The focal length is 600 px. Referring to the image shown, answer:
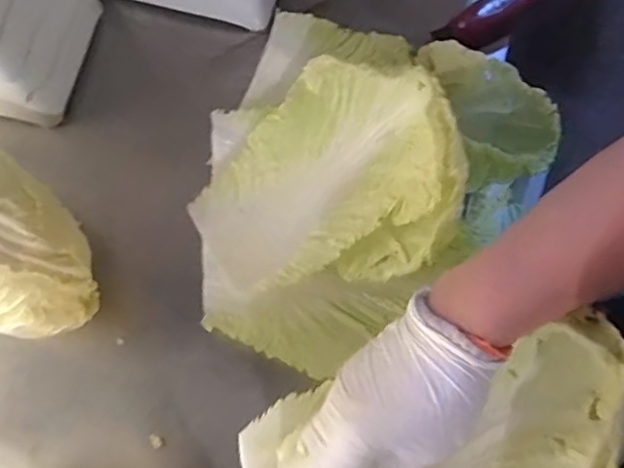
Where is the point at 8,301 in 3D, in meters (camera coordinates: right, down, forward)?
(-0.201, 0.045, 0.398)

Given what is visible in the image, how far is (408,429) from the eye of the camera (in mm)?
300

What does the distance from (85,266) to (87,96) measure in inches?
7.66

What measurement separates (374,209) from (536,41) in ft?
3.37

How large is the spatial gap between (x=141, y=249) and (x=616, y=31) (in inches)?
48.32

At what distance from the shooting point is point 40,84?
485 millimetres

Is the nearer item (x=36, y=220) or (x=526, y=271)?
(x=526, y=271)

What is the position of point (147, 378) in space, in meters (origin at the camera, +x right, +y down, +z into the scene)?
(-0.128, 0.113, 0.465)

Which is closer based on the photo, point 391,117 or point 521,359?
point 521,359

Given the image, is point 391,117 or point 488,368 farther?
point 391,117

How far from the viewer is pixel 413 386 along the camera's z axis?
0.982 feet

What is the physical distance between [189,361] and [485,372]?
0.849 ft

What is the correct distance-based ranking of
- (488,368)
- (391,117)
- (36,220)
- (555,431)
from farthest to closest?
(391,117) → (36,220) → (555,431) → (488,368)

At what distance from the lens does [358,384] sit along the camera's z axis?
318 mm

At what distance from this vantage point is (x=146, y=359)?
47.1 cm

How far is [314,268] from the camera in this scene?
0.45 meters

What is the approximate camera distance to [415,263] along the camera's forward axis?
404mm

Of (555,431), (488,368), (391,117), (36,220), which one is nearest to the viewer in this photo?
(488,368)

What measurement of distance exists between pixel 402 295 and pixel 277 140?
6.18 inches

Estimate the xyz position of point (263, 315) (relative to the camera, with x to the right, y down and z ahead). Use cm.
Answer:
(-3.7, 6.2, 45.8)

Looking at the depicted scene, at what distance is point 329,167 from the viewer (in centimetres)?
48.4

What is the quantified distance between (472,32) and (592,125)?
96.1 centimetres

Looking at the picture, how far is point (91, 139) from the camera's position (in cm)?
53.5
